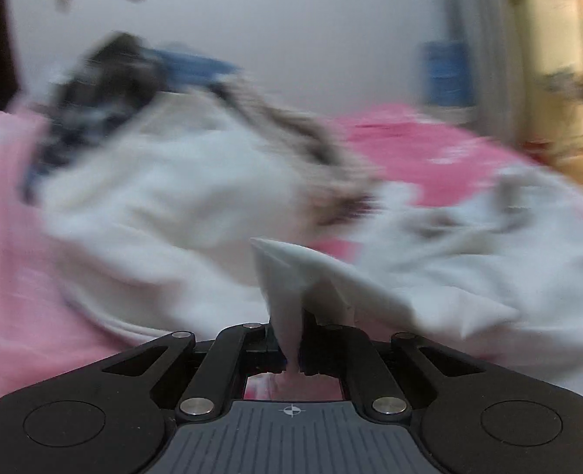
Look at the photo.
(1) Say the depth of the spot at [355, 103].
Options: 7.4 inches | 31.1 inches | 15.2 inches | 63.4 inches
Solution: 63.4 inches
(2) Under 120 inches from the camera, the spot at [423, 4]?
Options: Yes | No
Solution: Yes
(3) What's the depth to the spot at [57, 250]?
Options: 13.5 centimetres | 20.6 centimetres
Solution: 20.6 centimetres
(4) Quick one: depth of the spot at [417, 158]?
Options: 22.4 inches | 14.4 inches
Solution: 22.4 inches
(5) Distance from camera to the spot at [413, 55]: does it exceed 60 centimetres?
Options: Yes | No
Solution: Yes
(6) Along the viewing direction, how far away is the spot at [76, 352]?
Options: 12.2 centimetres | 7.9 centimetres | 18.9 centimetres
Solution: 18.9 centimetres
